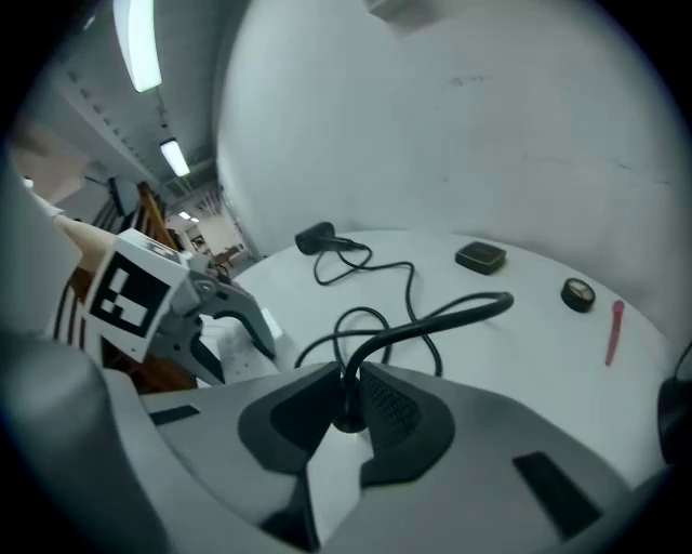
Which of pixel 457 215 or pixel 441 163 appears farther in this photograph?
pixel 457 215

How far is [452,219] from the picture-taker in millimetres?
321

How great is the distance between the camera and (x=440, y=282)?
0.23 meters

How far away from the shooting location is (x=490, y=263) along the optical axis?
0.20 metres

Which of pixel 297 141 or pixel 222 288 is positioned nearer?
pixel 222 288

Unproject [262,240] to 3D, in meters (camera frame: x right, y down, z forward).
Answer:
(-1.109, -0.492, 1.933)

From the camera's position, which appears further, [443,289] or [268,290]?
[268,290]

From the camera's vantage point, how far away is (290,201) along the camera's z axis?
0.85 metres

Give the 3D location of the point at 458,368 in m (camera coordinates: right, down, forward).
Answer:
(0.105, 0.085, 0.126)

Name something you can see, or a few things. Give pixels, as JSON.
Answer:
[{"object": "cord", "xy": [433, 320]}]

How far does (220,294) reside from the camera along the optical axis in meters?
0.14

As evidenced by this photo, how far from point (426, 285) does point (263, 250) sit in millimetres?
2449

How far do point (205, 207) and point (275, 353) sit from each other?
5515 millimetres

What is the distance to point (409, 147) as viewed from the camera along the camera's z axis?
0.30 metres

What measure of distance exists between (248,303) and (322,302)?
0.436 ft

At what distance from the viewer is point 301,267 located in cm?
43.5

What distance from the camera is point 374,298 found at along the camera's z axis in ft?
0.80

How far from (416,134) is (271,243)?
5.607 ft
